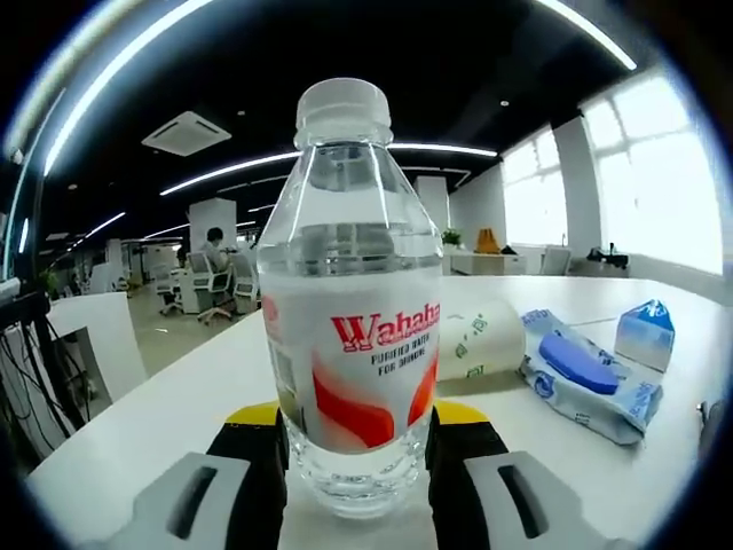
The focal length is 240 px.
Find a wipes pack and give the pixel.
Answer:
(584,372)

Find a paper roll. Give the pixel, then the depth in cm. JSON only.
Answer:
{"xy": [481, 340], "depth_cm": 17.9}

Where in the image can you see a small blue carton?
[645,332]

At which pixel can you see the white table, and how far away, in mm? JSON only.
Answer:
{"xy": [172, 413], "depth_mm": 141}

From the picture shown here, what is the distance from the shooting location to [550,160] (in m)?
2.665

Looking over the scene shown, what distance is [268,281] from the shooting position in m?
0.069

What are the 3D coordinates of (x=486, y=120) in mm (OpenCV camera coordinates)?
(2168, -2995, 3080)

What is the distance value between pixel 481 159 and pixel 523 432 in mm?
5874

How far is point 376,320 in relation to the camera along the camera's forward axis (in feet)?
0.210

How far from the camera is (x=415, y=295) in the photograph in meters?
0.067

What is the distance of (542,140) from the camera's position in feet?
8.850

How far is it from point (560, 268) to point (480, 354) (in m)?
2.672

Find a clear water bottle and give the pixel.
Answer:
[349,298]

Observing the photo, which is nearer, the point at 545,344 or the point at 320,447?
the point at 320,447

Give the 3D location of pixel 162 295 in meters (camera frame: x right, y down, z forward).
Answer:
(-3.752, 0.074, 3.386)

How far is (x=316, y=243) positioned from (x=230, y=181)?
606.7 centimetres

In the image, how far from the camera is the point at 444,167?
4976 millimetres

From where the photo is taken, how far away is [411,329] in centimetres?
6.7

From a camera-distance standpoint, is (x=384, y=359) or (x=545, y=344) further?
(x=545, y=344)

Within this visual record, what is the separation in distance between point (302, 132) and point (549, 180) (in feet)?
14.801

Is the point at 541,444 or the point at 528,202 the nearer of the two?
the point at 541,444

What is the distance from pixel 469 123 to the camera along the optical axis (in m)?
3.266
